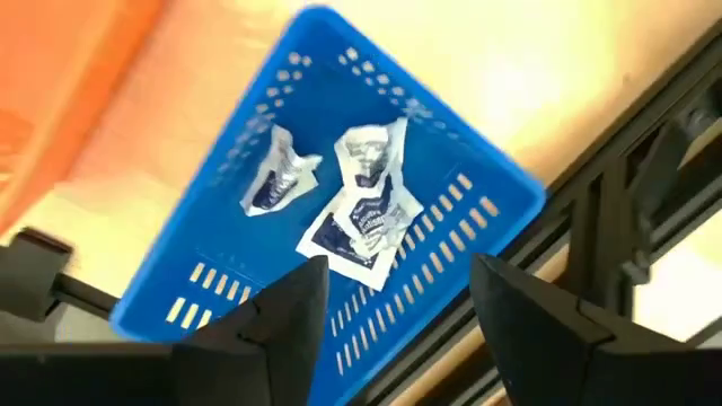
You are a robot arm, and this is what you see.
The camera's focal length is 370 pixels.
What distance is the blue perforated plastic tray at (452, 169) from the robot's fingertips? roughly 97 millimetres
